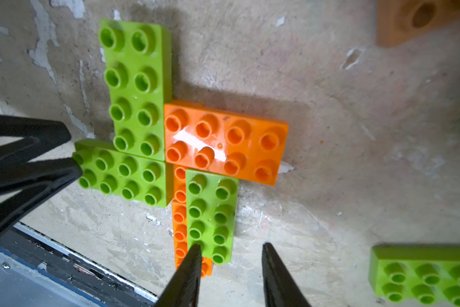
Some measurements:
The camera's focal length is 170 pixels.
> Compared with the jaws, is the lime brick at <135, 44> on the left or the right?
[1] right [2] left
[2]
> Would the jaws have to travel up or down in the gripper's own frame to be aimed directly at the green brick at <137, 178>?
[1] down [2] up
[2]
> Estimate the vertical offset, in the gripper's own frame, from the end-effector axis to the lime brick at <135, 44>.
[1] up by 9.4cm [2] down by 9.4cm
[1]
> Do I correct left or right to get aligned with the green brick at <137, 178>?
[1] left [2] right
[1]
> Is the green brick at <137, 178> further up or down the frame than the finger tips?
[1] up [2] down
[1]
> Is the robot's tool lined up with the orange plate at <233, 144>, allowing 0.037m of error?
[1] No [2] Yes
[1]
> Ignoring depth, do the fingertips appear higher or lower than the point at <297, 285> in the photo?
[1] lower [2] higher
[2]
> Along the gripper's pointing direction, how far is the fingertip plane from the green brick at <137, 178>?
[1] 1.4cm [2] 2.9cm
[2]
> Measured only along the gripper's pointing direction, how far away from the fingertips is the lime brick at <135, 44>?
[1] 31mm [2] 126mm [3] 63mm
[1]
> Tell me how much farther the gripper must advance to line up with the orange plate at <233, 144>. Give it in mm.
18mm
